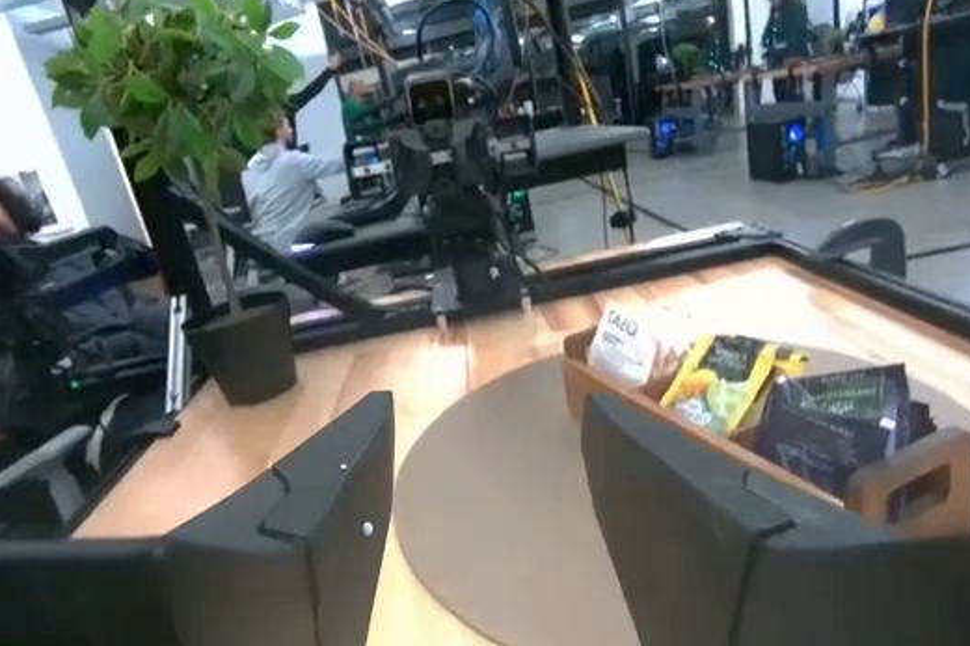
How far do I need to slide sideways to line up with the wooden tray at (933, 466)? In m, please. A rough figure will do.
That's 0.21m to the right.
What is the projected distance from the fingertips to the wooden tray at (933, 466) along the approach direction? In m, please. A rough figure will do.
About 0.13m, forward only.
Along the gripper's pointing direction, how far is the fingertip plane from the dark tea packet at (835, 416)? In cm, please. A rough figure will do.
Around 16cm to go.
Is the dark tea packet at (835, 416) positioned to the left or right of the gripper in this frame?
Right!
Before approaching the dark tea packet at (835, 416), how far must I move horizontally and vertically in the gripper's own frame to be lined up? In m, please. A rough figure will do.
Shift 0.18m to the right and 0.09m down.
